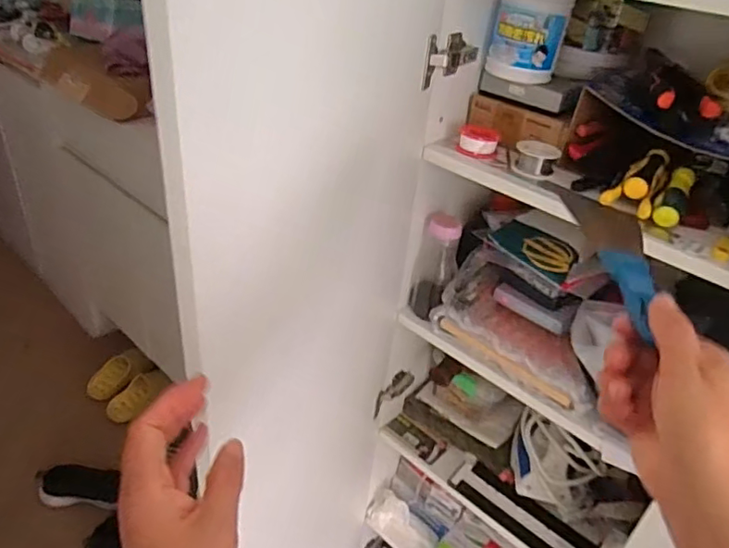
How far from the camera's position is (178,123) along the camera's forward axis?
12.87 inches

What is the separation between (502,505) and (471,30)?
29.04 inches

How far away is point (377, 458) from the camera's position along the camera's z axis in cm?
115.6

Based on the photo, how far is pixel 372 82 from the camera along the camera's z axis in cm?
58.2

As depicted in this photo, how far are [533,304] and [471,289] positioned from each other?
0.094m

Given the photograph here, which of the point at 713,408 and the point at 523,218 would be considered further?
the point at 523,218

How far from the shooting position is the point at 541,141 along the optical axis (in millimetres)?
708

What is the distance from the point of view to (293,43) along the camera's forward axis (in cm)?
44.6

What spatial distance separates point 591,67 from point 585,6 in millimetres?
74

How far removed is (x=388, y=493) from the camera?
117.4 cm

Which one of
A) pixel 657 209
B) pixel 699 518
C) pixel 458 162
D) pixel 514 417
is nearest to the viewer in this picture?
pixel 699 518

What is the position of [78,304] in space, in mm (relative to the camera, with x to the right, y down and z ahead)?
(-864, 91, 1693)

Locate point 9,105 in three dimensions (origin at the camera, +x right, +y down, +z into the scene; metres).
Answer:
(-0.936, -0.446, 1.480)

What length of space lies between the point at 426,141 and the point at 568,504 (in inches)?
25.34

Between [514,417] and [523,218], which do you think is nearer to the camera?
[523,218]

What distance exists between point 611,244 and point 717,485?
0.207 m

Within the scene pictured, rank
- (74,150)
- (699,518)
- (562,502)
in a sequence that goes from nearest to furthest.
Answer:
1. (699,518)
2. (562,502)
3. (74,150)

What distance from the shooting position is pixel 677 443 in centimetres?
28.9

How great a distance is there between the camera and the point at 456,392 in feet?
3.344

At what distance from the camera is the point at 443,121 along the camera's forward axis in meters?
0.742

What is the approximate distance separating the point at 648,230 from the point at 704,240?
5.3 cm

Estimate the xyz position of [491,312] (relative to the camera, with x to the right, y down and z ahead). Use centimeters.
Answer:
(18.9, 5.7, 83.5)

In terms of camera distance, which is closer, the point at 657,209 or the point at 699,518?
the point at 699,518
